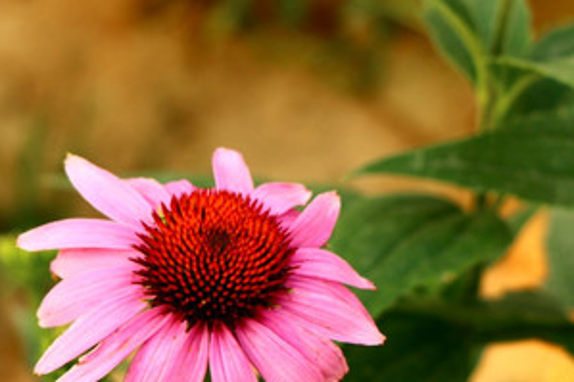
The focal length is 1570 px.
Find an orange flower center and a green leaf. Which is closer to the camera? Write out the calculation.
Orange flower center: pixel (214, 258), depth ~ 34.8 cm
Green leaf: pixel (546, 167), depth ~ 43.5 cm
Compare the depths: 34.8 < 43.5
Closer: orange flower center
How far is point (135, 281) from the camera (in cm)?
35.9
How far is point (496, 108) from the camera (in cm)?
45.9
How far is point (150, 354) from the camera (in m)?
0.347
